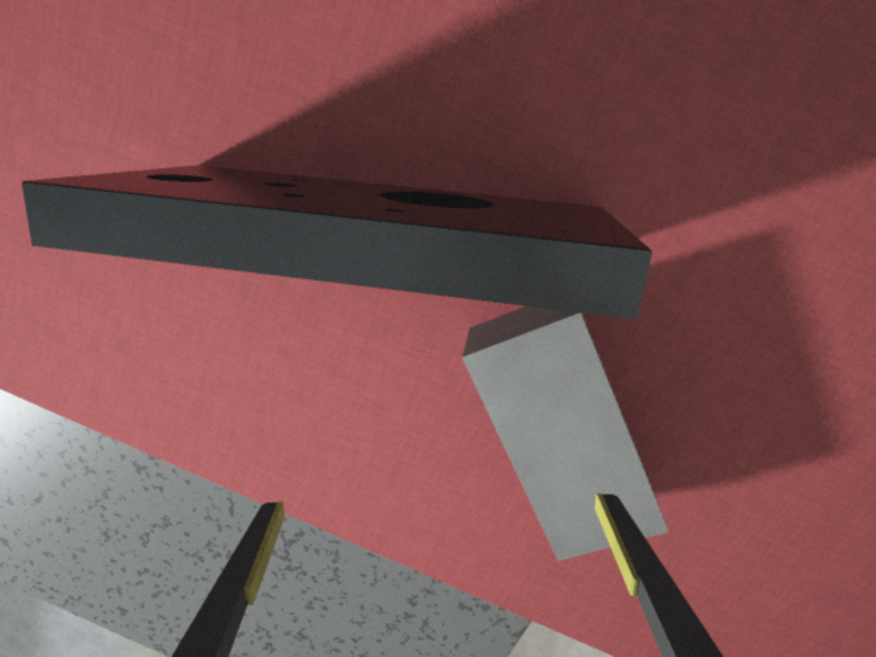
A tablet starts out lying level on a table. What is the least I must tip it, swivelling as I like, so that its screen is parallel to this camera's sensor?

roughly 21 degrees

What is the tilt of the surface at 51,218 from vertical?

roughly 90 degrees

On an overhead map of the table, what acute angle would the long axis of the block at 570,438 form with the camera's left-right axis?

roughly 65 degrees

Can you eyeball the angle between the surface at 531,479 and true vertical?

roughly 90 degrees

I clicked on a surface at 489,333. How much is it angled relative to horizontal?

roughly 90 degrees

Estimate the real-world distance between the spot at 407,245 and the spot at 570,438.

roughly 12.7 centimetres

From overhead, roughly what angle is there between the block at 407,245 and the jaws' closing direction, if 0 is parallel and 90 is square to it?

roughly 6 degrees

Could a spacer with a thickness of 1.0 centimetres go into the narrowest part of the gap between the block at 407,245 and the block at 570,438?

yes

